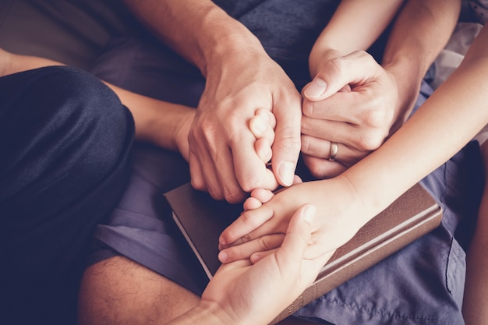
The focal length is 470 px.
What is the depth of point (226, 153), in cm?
38.4
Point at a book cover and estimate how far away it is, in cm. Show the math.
Position in the image: (344, 258)
Endpoints: (181, 230), (433, 227)
Apparent size = √((433 - 181)² + (230 - 227)²) = 252 px
Actual size ≈ 20.0 cm
Distance from the camera = focal length · actual size / apparent size = 470 · 20.0 / 252 = 37.3 cm
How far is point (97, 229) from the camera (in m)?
0.406
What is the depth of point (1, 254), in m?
0.367
